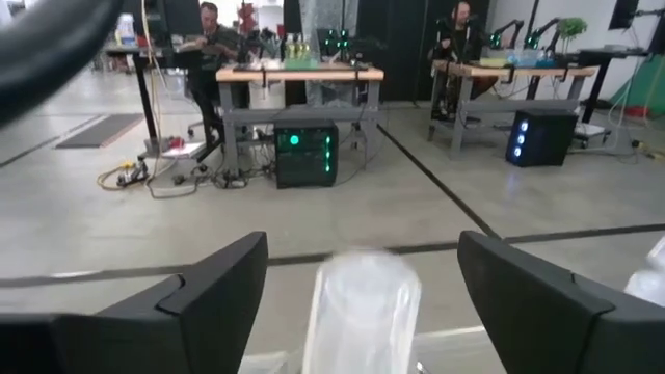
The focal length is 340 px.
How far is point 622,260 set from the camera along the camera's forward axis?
1839 millimetres

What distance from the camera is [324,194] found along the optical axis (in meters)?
2.62

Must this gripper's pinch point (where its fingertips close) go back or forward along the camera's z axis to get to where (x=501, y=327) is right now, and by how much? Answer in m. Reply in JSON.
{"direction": "back", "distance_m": 0.025}

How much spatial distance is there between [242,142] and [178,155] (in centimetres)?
62.8

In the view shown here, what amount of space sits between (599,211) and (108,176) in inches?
151.09

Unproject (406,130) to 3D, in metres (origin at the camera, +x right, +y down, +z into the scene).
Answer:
(0.902, -0.751, 4.216)

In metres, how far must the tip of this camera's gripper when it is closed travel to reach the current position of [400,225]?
2.14

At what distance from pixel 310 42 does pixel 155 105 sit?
1650 millimetres

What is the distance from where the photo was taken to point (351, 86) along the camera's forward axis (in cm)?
284.8

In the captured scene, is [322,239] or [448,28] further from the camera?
[448,28]

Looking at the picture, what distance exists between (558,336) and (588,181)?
11.338ft

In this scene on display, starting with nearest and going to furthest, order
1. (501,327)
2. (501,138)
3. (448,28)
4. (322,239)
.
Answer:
(501,327) < (322,239) < (448,28) < (501,138)

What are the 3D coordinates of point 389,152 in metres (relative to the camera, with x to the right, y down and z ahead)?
(0.562, -0.394, 3.482)

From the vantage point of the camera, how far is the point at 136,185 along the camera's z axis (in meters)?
2.73

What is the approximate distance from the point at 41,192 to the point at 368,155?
2.69 m

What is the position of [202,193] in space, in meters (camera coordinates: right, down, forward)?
(-1.035, 0.027, 2.621)

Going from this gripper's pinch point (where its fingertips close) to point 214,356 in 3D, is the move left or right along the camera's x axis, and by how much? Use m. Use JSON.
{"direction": "left", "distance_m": 0.036}

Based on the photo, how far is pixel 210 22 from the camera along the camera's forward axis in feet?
9.79

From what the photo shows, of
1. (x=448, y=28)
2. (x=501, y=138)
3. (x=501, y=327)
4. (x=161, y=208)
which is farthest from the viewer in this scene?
(x=501, y=138)

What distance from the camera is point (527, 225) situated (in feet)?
7.17

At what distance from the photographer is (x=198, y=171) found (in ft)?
9.71

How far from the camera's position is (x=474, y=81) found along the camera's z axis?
3208 mm

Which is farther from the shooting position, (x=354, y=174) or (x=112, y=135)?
(x=112, y=135)

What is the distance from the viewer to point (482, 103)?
124.94 inches

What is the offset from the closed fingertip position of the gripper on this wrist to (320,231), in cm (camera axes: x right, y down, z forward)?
(-10.0, 24.1, 204.2)

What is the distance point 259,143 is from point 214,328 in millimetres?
2905
